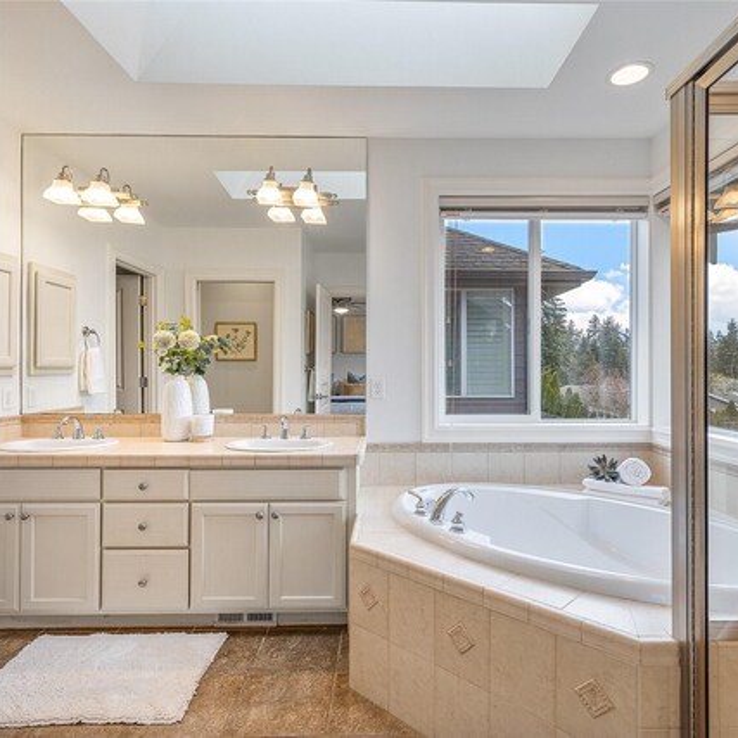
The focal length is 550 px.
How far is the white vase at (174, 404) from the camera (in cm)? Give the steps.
Edge pixels: (176, 375), (176, 441)
Real size ~ 33.5 cm
Size in the image = 441 - 375 = 66 px
Distance from the camera = focal length * real size / size in the image = 550 * 33.5 / 66 = 279.2 cm
